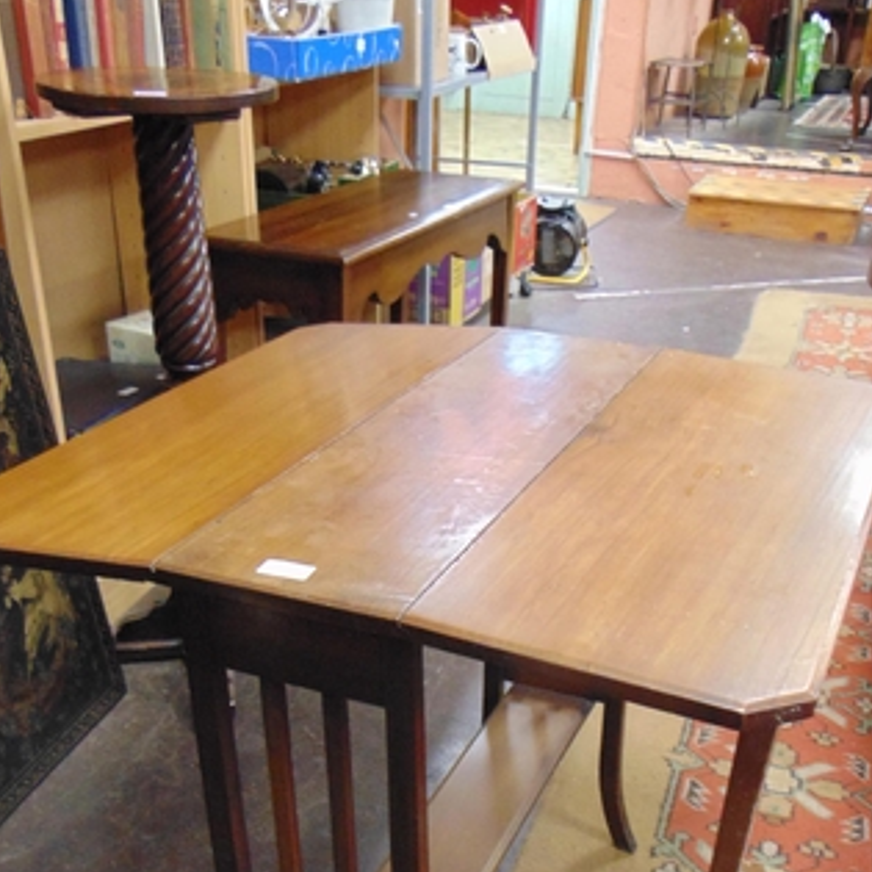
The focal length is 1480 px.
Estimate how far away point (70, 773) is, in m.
2.15
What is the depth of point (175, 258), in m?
2.26
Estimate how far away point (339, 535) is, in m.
1.39
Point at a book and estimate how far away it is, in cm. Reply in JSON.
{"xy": [6, 26], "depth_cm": 224.4}
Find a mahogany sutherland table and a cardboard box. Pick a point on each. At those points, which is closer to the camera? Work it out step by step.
Mahogany sutherland table: at (477, 566), depth ≈ 134.9 cm
Cardboard box: at (322, 53), depth ≈ 282.3 cm
Comparison: 134.9 < 282.3
Closer to the camera: mahogany sutherland table
